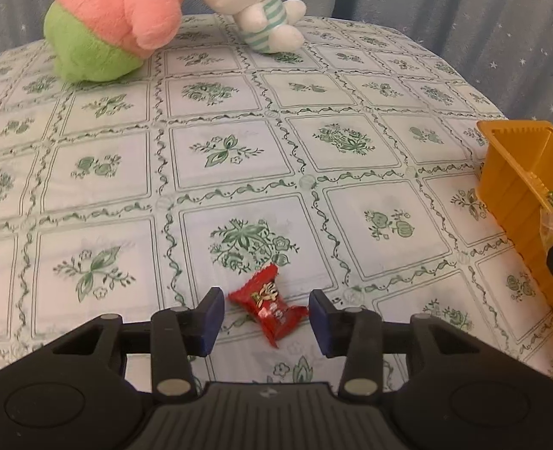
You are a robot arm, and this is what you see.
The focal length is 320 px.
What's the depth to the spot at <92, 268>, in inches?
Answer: 6.6
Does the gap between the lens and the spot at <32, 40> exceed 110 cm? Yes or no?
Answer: No
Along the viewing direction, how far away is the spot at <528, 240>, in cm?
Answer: 20.8
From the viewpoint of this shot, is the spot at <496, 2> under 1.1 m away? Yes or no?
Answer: Yes
